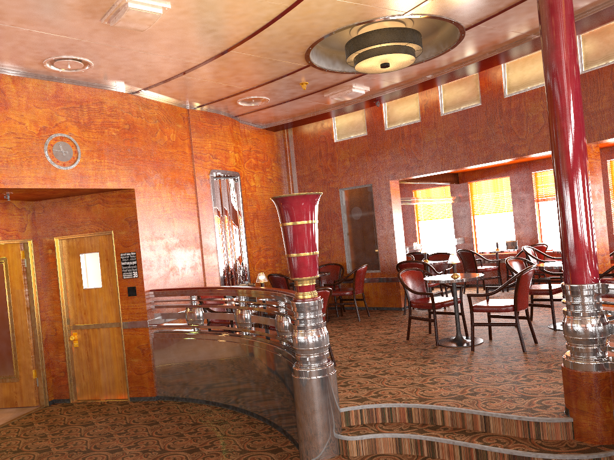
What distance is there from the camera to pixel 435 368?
191 inches

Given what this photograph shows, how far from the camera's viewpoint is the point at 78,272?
6.39 meters

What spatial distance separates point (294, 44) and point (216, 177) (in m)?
2.96

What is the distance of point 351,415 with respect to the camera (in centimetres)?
400

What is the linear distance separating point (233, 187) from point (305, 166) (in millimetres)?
1865

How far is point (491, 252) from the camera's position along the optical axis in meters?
9.37

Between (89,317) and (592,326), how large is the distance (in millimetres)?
5376

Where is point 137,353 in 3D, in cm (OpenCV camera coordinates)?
(-196, 135, 614)

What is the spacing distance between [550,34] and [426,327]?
13.9 feet

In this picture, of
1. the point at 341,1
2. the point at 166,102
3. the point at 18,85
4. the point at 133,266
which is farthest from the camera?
the point at 166,102

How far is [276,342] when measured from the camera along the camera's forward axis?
4790 millimetres

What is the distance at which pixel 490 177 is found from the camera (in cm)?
1004

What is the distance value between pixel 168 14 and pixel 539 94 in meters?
4.52

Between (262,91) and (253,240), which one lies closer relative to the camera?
(262,91)

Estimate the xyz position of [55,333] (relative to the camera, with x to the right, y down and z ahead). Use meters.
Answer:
(-3.03, 1.16, 6.40)

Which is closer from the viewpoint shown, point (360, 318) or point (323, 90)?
point (323, 90)

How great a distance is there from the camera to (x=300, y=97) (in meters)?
7.25

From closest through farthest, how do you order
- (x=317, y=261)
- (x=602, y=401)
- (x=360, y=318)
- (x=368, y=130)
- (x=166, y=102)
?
(x=602, y=401), (x=317, y=261), (x=166, y=102), (x=360, y=318), (x=368, y=130)

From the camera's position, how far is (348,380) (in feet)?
15.6

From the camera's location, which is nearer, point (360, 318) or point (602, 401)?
point (602, 401)

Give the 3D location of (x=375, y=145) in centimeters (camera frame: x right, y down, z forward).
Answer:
(109, -147, 848)

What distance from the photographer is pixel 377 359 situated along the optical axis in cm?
541

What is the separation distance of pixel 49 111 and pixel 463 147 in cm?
520
